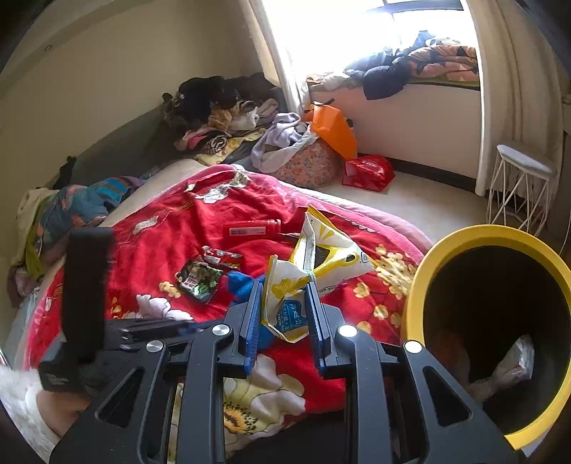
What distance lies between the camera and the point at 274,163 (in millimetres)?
1454

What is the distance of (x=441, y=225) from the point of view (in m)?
0.914

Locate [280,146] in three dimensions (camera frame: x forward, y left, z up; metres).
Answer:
(1.426, 0.029, 0.603)

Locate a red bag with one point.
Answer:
(368, 171)

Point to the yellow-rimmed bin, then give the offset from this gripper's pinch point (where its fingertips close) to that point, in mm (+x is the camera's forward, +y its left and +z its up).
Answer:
(414,289), offset (49, -123, -16)

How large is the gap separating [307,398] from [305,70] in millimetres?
2141

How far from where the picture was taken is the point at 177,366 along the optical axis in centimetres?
6.3

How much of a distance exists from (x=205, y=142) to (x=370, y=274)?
1.755 meters

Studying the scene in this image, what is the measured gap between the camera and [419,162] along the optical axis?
4.080ft

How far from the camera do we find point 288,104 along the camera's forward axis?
5.389ft

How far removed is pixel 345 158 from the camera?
57.89 inches

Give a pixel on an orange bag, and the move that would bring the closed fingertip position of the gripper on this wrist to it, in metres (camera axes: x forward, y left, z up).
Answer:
[335, 128], offset (1.209, -0.346, 0.755)

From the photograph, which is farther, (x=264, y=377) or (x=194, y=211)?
(x=194, y=211)

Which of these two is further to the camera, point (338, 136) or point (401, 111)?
point (338, 136)

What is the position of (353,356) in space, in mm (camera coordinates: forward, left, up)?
(64, -24, -42)

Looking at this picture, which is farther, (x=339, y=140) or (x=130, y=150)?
(x=130, y=150)

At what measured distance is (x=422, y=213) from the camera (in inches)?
40.53

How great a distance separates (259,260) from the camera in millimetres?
306

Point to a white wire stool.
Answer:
(517, 189)

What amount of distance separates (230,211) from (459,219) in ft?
3.739

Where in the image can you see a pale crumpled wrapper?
(510, 367)

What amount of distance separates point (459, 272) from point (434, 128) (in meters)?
1.272
